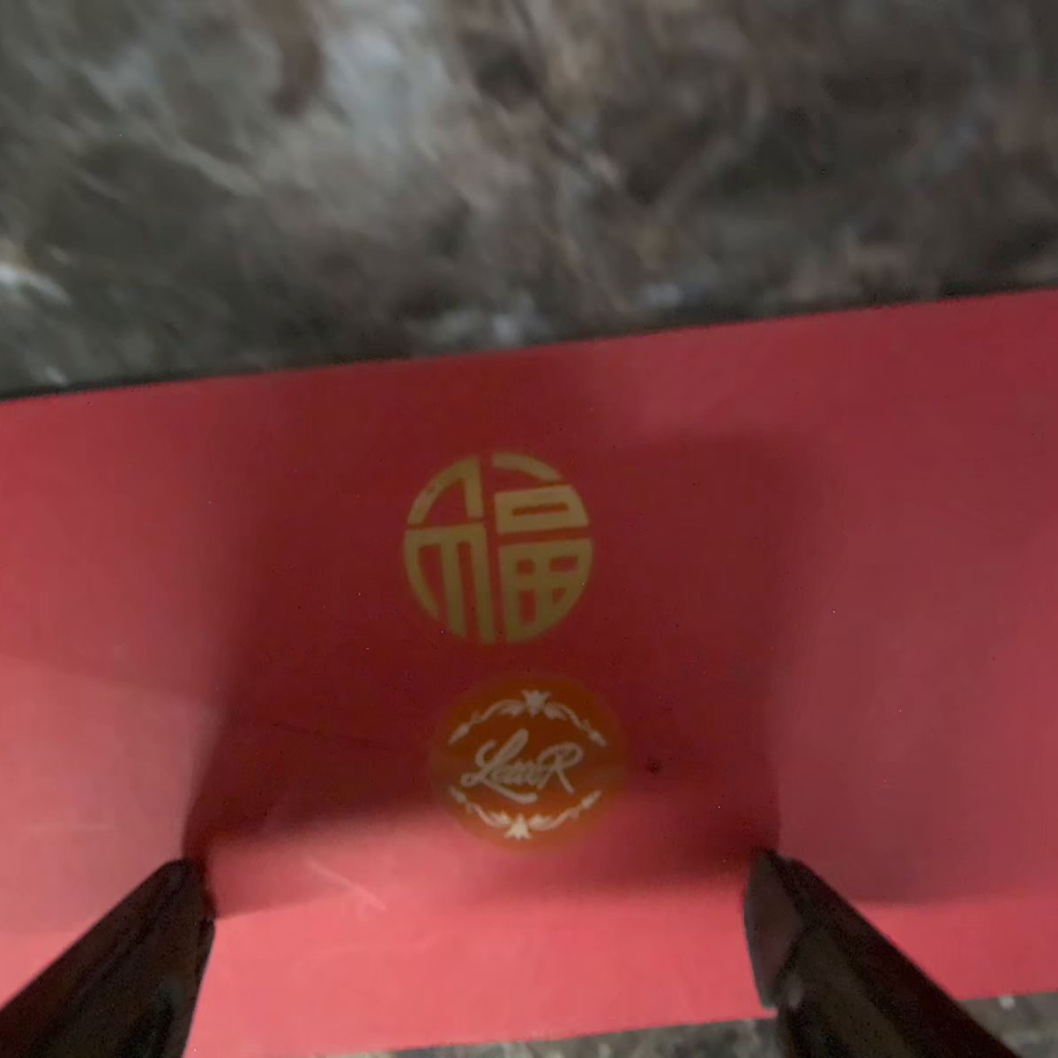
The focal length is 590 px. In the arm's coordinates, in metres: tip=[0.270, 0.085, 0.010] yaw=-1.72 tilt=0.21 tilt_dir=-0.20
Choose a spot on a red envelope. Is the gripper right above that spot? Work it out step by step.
Red envelope: pixel (872, 560)
Going straight down, the gripper lands at: (476, 881)
Gap right in the image ≈ 0.055 m
Gap up in the image ≈ 0.050 m
Image right, in the arm's axes = (cos(yaw), sin(yaw)) = (cos(-1.72), sin(-1.72)) = (-0.149, -0.989)
Image up, in the arm's axes = (-sin(yaw), cos(yaw)) = (0.989, -0.149)
Move = gap right × image right + gap up × image up = 0.055 × (-0.149, -0.989) + 0.050 × (0.989, -0.149) = (0.041, -0.062) m
Goal = tip + move = (0.270, 0.085) + (0.041, -0.062) = (0.311, 0.023) m
Length of the move = √(0.041² + (-0.062)²) = 0.074 m
Lined up (within 0.02 m)? 0.074 ≥ 0.02, so no
